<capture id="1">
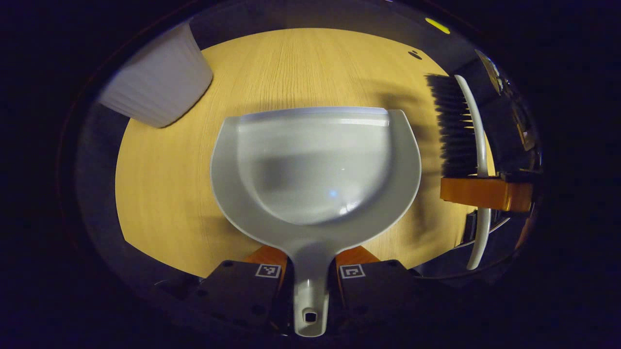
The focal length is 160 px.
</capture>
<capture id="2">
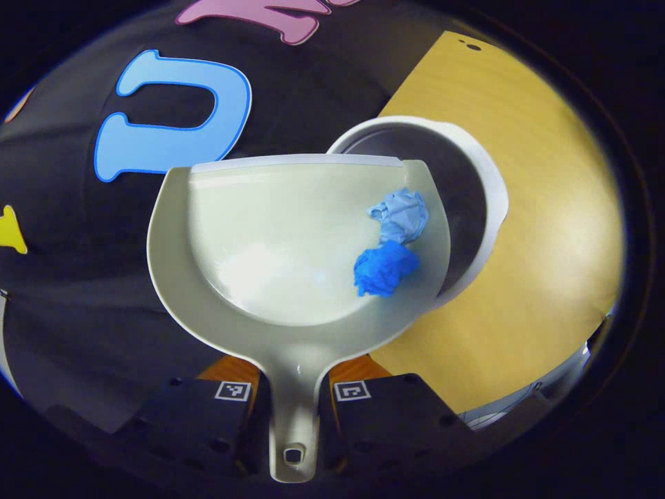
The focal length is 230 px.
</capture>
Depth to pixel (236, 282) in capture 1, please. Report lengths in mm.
approx. 56 millimeters
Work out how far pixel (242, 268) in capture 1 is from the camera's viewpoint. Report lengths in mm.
approx. 70 millimeters
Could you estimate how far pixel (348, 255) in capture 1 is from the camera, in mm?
approx. 94 millimeters
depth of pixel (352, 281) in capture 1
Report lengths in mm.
approx. 61 millimeters
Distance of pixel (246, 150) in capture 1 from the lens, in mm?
approx. 141 millimeters
